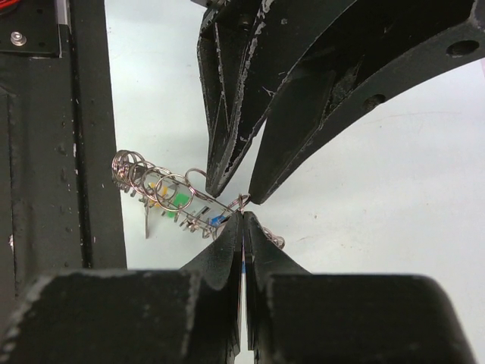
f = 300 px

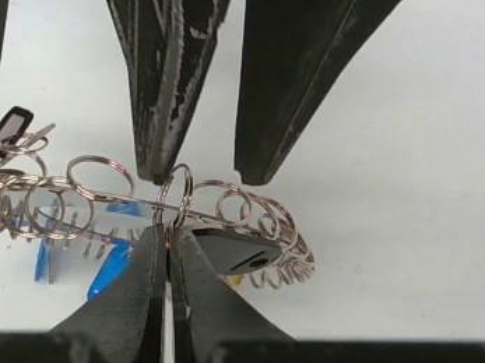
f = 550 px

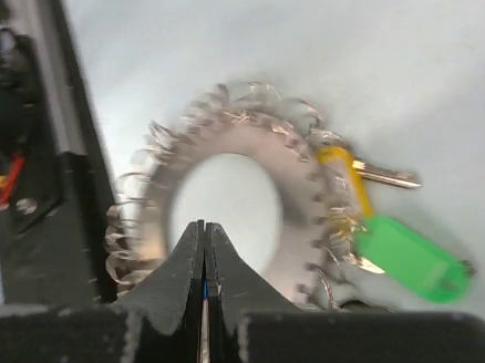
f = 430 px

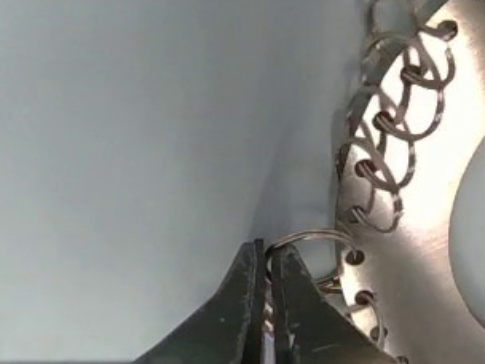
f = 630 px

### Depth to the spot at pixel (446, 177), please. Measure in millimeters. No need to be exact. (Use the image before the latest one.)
Close to 203 mm.

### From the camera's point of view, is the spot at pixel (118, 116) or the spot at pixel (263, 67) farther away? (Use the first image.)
It would be the spot at pixel (118, 116).

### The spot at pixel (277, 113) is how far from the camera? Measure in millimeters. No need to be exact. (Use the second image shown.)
It's roughly 137 mm from the lens.

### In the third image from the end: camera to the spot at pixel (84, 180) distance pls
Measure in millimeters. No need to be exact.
Its depth is about 360 mm.

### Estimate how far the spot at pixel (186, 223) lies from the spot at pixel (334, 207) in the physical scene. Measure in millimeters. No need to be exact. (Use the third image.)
~99 mm

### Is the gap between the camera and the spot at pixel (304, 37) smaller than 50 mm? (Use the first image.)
No

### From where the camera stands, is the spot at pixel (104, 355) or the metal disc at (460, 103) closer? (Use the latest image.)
Closer: the metal disc at (460, 103)

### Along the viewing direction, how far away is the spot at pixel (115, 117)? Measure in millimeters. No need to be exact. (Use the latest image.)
Estimated at 143 mm.

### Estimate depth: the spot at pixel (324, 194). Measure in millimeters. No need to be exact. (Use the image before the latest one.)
Roughly 231 mm from the viewpoint.

